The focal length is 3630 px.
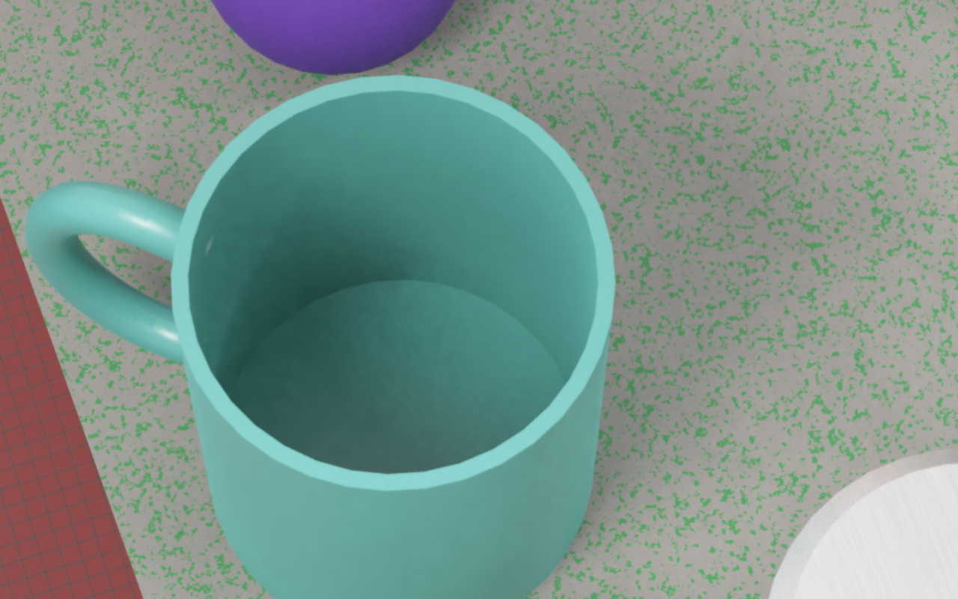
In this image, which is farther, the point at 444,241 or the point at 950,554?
the point at 444,241

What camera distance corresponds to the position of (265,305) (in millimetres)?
726

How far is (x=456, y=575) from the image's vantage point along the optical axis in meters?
0.686

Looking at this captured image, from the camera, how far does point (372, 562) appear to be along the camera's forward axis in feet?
2.207

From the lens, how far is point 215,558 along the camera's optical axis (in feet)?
2.395

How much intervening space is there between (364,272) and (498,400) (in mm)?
38

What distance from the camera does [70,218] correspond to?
667mm

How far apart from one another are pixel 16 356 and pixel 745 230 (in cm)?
86.8

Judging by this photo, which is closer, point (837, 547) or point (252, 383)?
point (837, 547)

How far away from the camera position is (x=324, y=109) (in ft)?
2.161

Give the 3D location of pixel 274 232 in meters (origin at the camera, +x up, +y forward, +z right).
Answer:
(0.013, 0.698, -0.039)

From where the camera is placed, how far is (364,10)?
725 mm

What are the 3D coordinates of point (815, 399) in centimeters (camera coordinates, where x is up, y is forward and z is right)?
(-2.0, 74.3, 6.9)

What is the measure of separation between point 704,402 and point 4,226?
902mm

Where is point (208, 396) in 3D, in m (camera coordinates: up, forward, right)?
(-0.017, 0.636, -0.047)

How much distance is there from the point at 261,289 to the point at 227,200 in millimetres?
58

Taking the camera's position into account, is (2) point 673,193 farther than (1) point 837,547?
Yes

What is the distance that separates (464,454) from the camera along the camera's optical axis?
734 millimetres

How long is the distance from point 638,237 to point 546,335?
35mm

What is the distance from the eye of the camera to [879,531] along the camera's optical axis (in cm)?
61.8

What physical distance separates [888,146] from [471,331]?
0.320 feet
